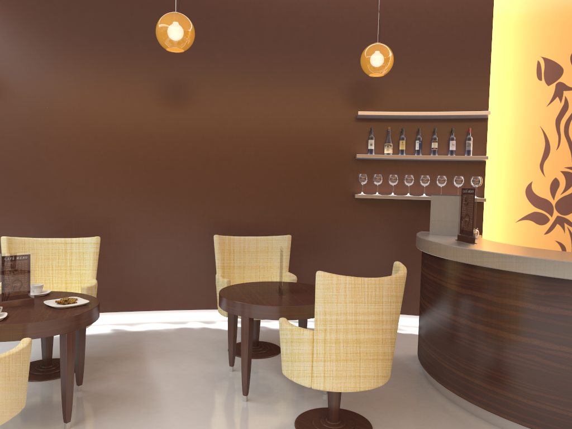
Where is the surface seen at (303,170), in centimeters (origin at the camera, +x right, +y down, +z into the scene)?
(19, -49, 546)

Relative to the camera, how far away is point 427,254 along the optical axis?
3847 mm

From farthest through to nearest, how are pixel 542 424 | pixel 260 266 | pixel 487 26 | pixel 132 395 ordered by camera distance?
pixel 487 26, pixel 260 266, pixel 132 395, pixel 542 424

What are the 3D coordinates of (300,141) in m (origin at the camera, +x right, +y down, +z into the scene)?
(0.16, -0.80, 5.44)

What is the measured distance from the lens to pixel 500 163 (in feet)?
19.1

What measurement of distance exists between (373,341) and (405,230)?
2875mm

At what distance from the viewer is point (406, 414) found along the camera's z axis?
323 centimetres

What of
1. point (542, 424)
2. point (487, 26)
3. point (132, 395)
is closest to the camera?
point (542, 424)

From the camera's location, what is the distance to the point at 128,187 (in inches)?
204

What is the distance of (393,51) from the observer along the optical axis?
5.34 m

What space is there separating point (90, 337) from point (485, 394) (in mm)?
3449

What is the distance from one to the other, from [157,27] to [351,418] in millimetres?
3103

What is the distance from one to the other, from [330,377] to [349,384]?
112 millimetres

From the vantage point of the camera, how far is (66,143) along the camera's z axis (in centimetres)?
498

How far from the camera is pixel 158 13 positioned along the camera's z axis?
5.15m

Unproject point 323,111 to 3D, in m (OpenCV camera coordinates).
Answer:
(0.41, -1.12, 5.43)

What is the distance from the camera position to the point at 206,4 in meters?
5.25

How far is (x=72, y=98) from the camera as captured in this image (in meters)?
4.97

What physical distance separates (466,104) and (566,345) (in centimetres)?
311

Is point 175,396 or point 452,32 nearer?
point 175,396

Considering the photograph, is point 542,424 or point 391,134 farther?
point 391,134

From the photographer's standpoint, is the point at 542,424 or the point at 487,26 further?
the point at 487,26

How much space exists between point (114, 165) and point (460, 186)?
3578mm
